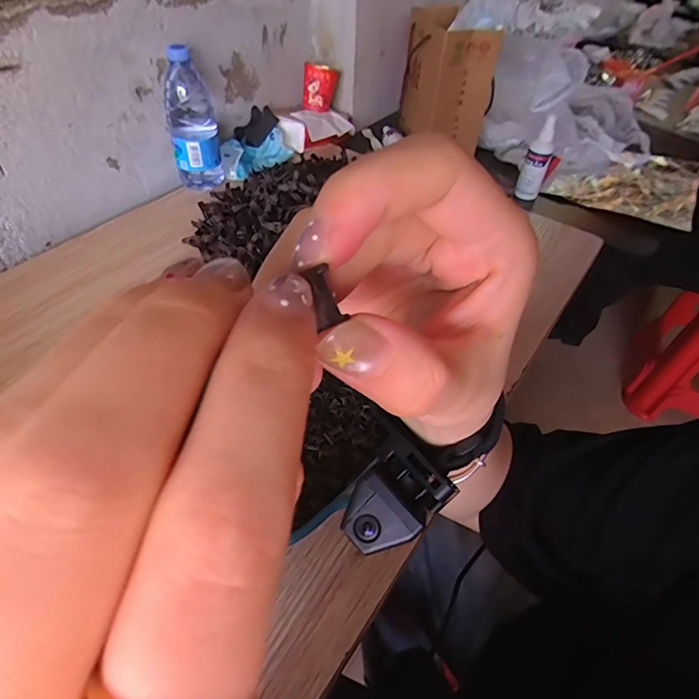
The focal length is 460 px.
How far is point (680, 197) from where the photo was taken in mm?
821

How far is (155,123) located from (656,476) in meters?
0.75

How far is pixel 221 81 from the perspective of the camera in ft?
2.50

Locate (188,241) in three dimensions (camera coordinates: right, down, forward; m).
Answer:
(-0.224, -0.151, 0.641)

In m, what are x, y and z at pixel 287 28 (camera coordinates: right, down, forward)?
(-0.111, -0.579, 0.828)

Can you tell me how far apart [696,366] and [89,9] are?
4.936 ft

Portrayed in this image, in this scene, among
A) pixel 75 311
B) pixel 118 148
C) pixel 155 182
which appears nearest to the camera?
pixel 75 311

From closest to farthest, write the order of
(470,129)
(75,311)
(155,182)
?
(75,311)
(155,182)
(470,129)

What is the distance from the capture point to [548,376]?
1395mm

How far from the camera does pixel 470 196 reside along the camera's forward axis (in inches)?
4.13

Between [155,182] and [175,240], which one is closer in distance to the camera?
[175,240]

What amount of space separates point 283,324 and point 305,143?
0.85m

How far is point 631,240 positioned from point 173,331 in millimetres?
830

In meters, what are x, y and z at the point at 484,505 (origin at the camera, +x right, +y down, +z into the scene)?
(0.094, 0.108, 0.320)

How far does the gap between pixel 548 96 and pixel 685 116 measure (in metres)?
0.47

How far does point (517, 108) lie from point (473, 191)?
913 millimetres

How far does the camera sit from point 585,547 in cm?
26.3

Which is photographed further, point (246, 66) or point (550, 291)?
point (246, 66)

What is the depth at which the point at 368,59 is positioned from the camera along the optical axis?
0.87 m

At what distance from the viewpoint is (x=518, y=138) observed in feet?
2.82

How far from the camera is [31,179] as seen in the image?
0.59m

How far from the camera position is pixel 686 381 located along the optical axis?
4.165 ft
